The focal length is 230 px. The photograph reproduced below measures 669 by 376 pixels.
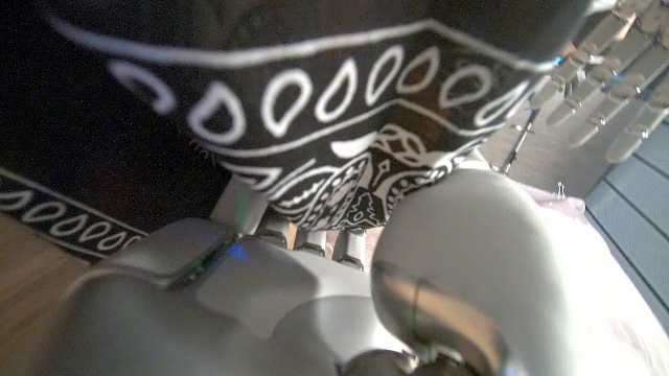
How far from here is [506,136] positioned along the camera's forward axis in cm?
165.9

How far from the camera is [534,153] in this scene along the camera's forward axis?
64.89 inches

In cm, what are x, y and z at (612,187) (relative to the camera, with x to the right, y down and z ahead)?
(182.3, -5.4, 155.0)

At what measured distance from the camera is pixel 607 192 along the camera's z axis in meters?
1.564

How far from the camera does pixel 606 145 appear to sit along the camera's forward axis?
1.523m

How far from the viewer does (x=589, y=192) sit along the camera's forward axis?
165.9 cm

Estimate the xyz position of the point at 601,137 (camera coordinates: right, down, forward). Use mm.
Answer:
(1708, -354, 1510)

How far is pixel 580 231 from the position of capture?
70.6cm

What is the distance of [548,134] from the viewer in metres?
1.583

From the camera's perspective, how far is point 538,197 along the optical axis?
890 millimetres

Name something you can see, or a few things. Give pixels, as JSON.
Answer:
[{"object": "bandana", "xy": [314, 115]}]
